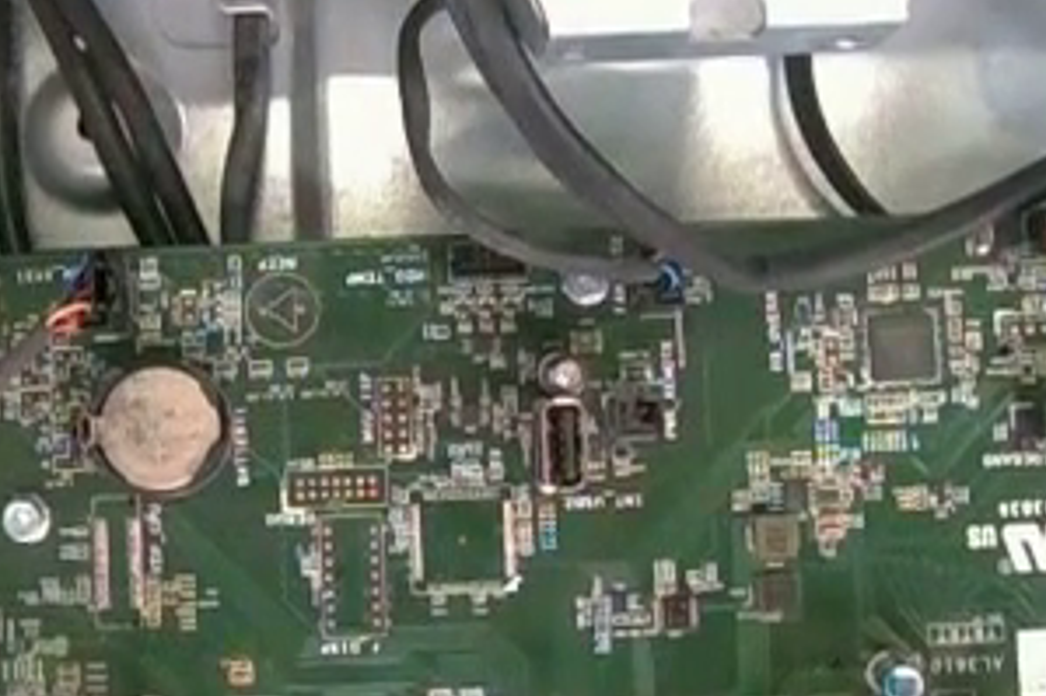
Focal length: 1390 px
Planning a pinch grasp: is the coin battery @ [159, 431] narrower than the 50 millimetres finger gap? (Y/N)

Y

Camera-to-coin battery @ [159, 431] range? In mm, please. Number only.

225

